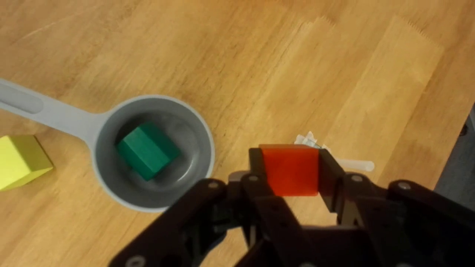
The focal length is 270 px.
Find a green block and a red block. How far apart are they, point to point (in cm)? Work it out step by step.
Green block: at (148, 150), depth ≈ 21.7 cm
Red block: at (291, 172), depth ≈ 16.1 cm
Offset in the image plane ≈ 10.4 cm
Depth offset = 21.7 - 16.1 = 5.6 cm
Straight-line distance = √(offset in the image plane² + depth offset²) = √(10.4² + 5.6²) = 11.8 cm
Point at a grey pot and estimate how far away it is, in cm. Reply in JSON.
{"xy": [189, 122], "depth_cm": 23.9}
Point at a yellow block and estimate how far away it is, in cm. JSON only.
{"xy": [22, 161], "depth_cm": 20.8}
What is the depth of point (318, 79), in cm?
29.6
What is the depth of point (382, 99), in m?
0.310
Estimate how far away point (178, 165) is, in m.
0.256
